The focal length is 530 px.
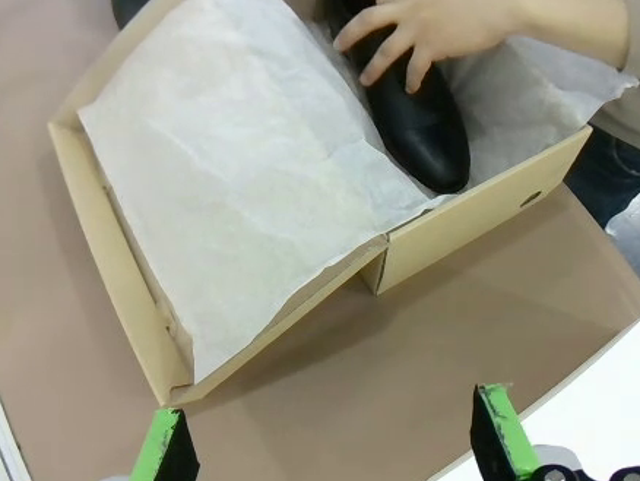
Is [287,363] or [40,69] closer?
[287,363]

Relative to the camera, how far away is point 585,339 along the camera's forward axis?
413 millimetres

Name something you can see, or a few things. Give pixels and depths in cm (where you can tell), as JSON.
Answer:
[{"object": "packed shoe", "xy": [420, 123], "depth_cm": 43.9}, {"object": "box", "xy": [458, 240]}, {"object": "tissue paper", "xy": [235, 151], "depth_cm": 41.7}]

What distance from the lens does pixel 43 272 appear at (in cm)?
52.3

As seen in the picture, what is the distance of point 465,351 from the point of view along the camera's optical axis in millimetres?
419

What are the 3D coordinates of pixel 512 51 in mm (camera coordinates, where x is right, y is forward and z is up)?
(163, 419, 163)

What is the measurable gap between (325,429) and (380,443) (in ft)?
0.150

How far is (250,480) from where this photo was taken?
39.1cm

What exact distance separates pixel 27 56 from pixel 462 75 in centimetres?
62.2

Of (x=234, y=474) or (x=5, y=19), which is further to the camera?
(x=5, y=19)

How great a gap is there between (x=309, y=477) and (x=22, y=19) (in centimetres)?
81.6

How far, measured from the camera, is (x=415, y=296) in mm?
450

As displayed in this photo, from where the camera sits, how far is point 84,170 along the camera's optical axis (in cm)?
52.6

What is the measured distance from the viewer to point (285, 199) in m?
0.397

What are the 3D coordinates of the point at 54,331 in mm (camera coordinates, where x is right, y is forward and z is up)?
(-267, 487, -88)

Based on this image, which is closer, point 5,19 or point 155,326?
point 155,326

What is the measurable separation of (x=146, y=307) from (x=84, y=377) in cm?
9.2

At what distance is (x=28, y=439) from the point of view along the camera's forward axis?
0.438 metres
